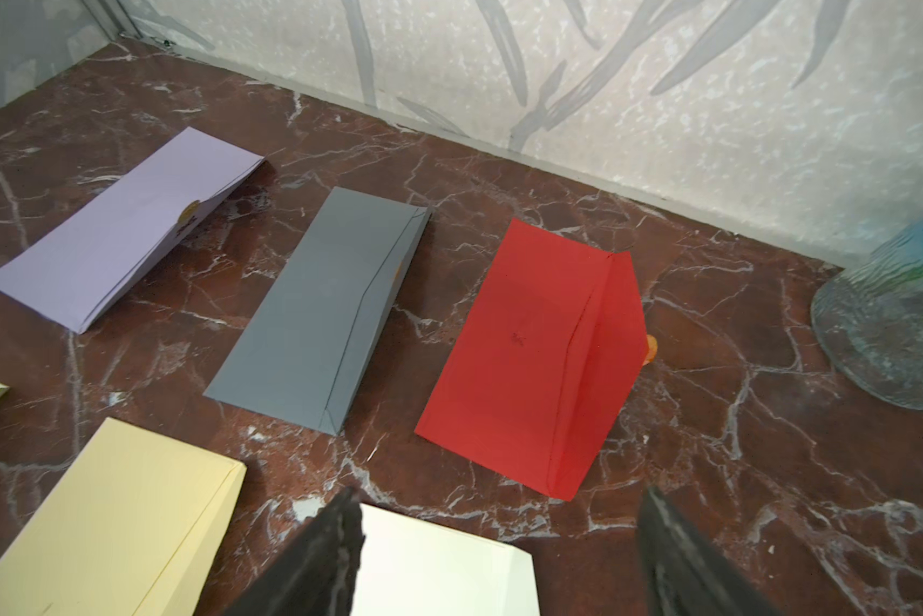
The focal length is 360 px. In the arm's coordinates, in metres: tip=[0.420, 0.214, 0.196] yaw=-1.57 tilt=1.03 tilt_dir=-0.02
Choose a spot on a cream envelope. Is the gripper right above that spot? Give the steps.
Cream envelope: at (115, 549)
Spot straight below the gripper: (488, 528)
Error right in the picture ≈ -0.240 m
Error up in the picture ≈ -0.014 m
Picture right, in the arm's axes = (cos(yaw), sin(yaw)) = (cos(-1.57), sin(-1.57)) = (0.001, -1.000)
Picture up, in the arm's axes = (-sin(yaw), cos(yaw)) = (1.000, 0.001)
Move = error right × picture right + error up × picture up = -0.240 × (0.001, -1.000) + (-0.014) × (1.000, 0.001) = (-0.014, 0.240) m
Target = tip + move = (0.420, 0.214) + (-0.014, 0.240) = (0.406, 0.454) m
Length of the move = √((-0.014)² + 0.240²) = 0.240 m
Lined up (within 0.02 m)? 0.240 ≥ 0.02, so no
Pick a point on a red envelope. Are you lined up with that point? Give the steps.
Red envelope: at (532, 389)
Spot straight below the gripper: (488, 528)
Error right in the picture ≈ 0.034 m
Error up in the picture ≈ 0.092 m
Picture right, in the arm's axes = (cos(yaw), sin(yaw)) = (cos(-1.57), sin(-1.57)) = (0.001, -1.000)
Picture up, in the arm's axes = (-sin(yaw), cos(yaw)) = (1.000, 0.001)
Move = error right × picture right + error up × picture up = 0.034 × (0.001, -1.000) + 0.092 × (1.000, 0.001) = (0.092, -0.034) m
Target = tip + move = (0.420, 0.214) + (0.092, -0.034) = (0.512, 0.180) m
Length of the move = √(0.092² + (-0.034)²) = 0.098 m
Lined up (within 0.02 m)? 0.098 ≥ 0.02, so no
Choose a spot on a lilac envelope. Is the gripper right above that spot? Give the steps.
Lilac envelope: at (86, 263)
Spot straight below the gripper: (488, 528)
Error right in the picture ≈ -0.367 m
Error up in the picture ≈ 0.186 m
Picture right, in the arm's axes = (cos(yaw), sin(yaw)) = (cos(-1.57), sin(-1.57)) = (0.001, -1.000)
Picture up, in the arm's axes = (-sin(yaw), cos(yaw)) = (1.000, 0.001)
Move = error right × picture right + error up × picture up = -0.367 × (0.001, -1.000) + 0.186 × (1.000, 0.001) = (0.186, 0.367) m
Target = tip + move = (0.420, 0.214) + (0.186, 0.367) = (0.606, 0.581) m
Length of the move = √(0.186² + 0.367²) = 0.411 m
Lined up (within 0.02 m)? 0.411 ≥ 0.02, so no
